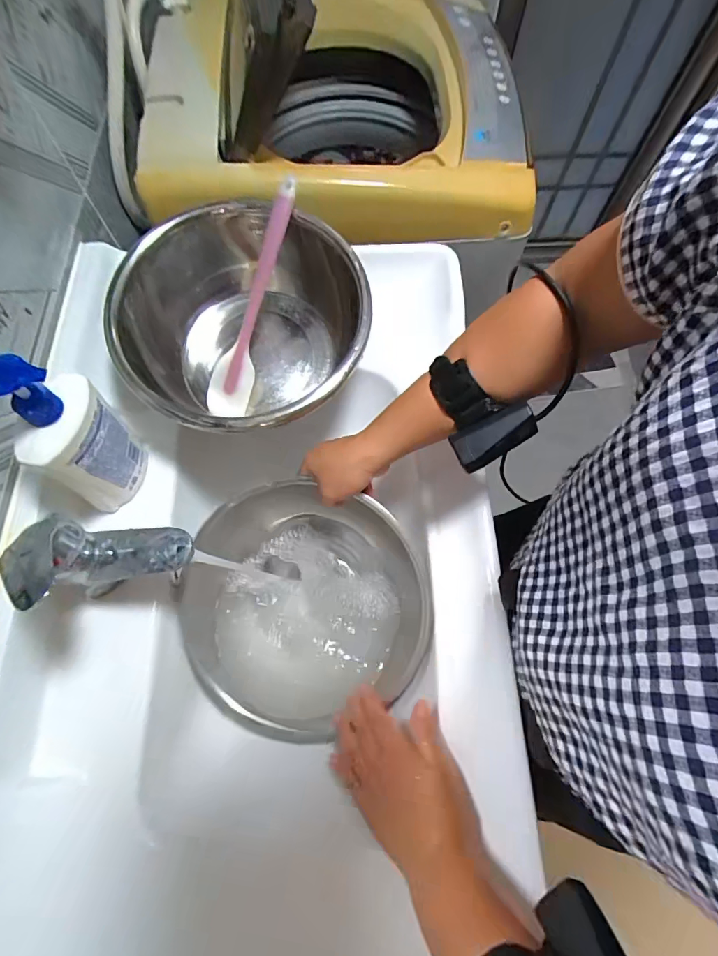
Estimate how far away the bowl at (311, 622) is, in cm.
47.8
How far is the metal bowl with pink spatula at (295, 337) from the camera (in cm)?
50.2
